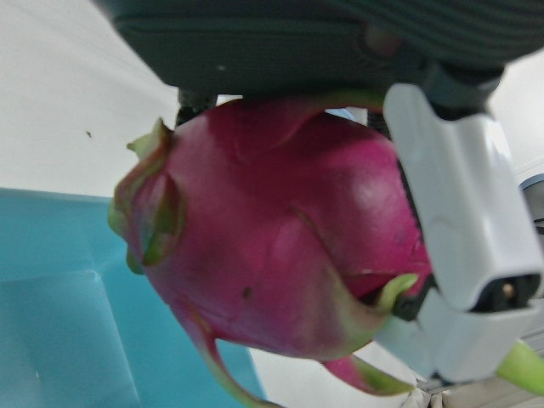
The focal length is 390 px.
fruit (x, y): (280, 246)
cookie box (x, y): Not in the image
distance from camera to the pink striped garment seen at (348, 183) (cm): Not in this picture
